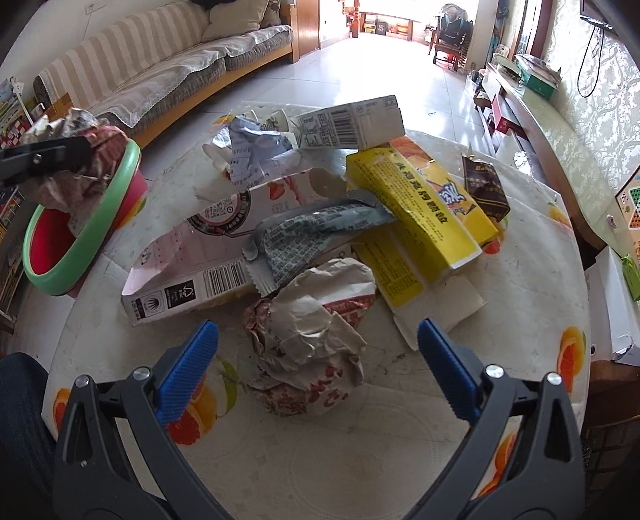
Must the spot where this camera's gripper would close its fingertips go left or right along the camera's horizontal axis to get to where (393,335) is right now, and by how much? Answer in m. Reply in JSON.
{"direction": "right", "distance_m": 0.049}

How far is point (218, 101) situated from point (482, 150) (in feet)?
5.292

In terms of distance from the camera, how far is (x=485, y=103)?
1075mm

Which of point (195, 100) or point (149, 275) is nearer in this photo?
point (149, 275)

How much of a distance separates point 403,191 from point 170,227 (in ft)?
0.661

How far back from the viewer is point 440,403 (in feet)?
0.408

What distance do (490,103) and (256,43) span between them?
1522mm

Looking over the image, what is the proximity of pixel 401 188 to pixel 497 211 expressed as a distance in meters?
0.117

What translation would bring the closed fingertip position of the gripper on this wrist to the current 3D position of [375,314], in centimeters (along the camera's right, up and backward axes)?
(3.7, -0.7, -3.1)

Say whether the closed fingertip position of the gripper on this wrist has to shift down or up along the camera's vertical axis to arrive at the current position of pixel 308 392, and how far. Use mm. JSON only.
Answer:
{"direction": "down", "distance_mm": 27}

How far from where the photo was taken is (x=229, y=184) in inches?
8.89

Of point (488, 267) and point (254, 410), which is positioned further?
point (488, 267)

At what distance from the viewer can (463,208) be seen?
0.160 m

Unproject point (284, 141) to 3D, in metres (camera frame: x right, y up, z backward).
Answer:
(-0.027, 0.088, -0.184)

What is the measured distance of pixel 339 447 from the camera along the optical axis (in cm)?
11.3

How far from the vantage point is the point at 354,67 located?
1.639 meters

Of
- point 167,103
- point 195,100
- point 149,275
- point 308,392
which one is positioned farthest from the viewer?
point 195,100

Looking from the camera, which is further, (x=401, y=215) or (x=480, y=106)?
(x=480, y=106)

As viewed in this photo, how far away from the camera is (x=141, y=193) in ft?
0.756

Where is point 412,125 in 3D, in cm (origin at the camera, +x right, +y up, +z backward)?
(49.2, 65.8, -110.3)

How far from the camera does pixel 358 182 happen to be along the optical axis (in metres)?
0.173

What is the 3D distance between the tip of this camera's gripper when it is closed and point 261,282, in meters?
0.038

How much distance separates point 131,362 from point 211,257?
0.372 ft

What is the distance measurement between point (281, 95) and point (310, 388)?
156.3 centimetres

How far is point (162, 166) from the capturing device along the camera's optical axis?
945 millimetres

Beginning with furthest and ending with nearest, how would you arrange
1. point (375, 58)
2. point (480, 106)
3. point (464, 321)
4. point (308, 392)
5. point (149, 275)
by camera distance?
point (375, 58), point (480, 106), point (464, 321), point (149, 275), point (308, 392)

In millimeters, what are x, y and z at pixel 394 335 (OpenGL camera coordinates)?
(51, -56, -152)
